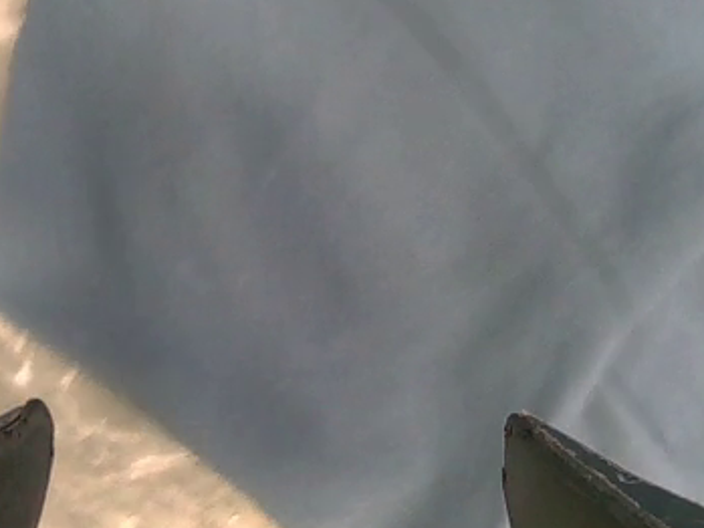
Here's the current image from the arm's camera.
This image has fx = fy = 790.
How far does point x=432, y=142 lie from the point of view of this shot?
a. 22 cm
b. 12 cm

a

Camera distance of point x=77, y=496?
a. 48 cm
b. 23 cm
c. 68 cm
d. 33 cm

b

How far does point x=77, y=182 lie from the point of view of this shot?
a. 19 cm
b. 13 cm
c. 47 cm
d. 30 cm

a

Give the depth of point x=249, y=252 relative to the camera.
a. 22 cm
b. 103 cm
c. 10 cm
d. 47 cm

a

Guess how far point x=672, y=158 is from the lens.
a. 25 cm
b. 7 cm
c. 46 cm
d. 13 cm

a

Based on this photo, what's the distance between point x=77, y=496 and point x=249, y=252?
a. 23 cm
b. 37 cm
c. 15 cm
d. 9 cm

d

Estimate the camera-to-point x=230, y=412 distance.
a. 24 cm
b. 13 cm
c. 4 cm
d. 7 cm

a

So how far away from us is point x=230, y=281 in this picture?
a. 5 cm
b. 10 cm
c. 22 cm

c

